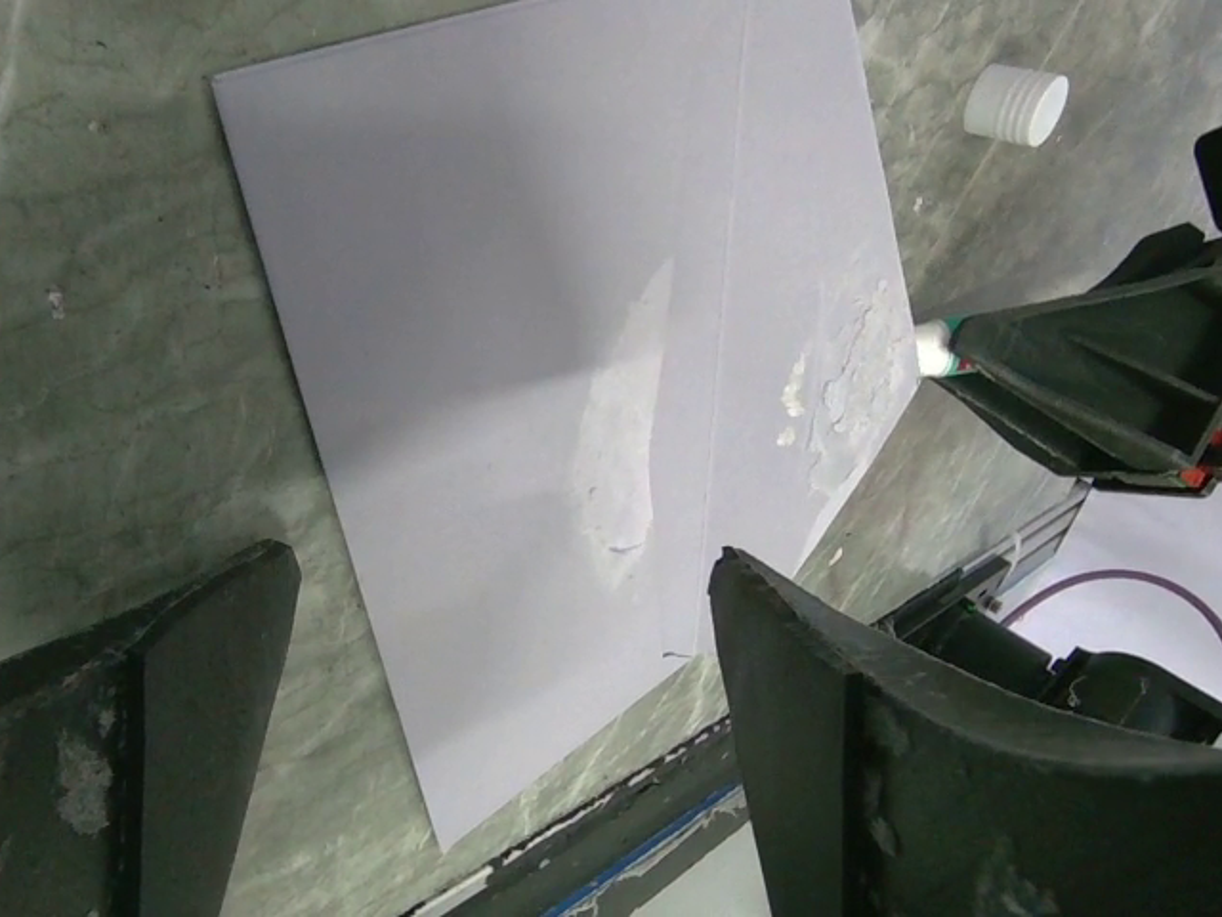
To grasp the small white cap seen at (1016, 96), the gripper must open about 1.0 inches.
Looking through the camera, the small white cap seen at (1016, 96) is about 9.3 inches away.
